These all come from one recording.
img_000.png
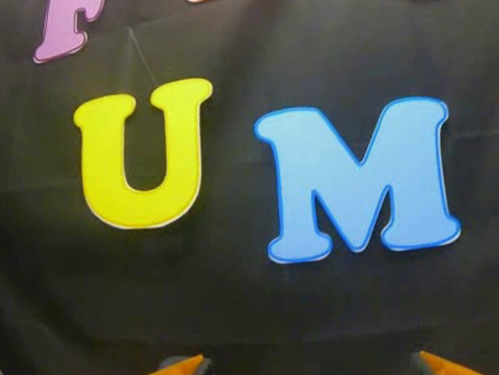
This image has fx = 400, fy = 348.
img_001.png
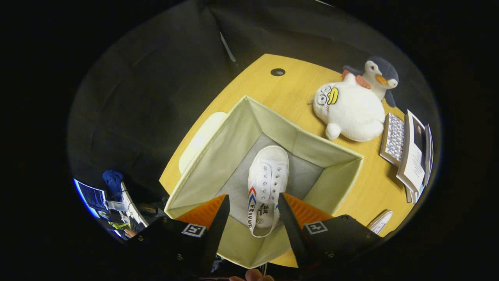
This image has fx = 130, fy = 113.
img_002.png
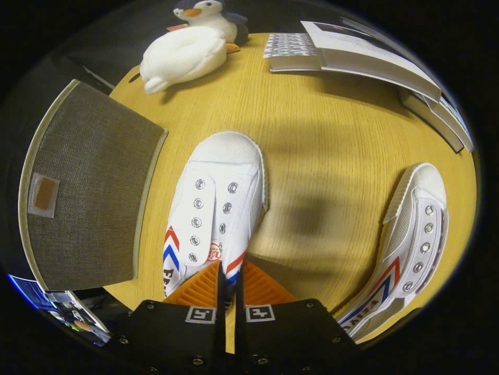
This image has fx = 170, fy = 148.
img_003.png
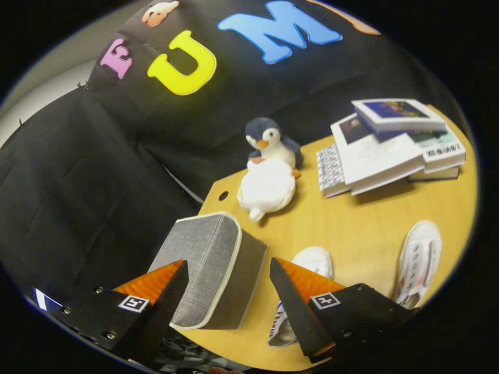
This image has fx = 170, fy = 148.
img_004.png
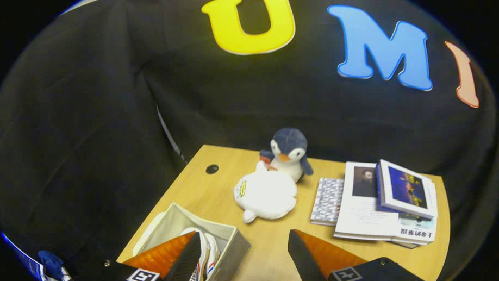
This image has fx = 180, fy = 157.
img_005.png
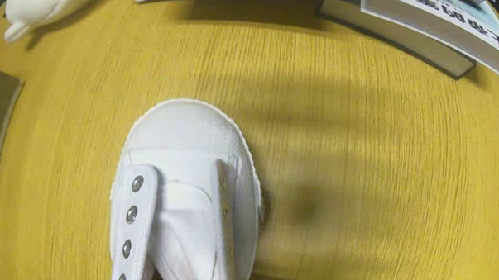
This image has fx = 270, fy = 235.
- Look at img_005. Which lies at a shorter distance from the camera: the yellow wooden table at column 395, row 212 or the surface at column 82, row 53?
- The yellow wooden table at column 395, row 212
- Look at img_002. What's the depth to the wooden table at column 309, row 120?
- 18.0 cm
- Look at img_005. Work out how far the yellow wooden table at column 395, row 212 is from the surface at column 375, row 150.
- 5.9 cm
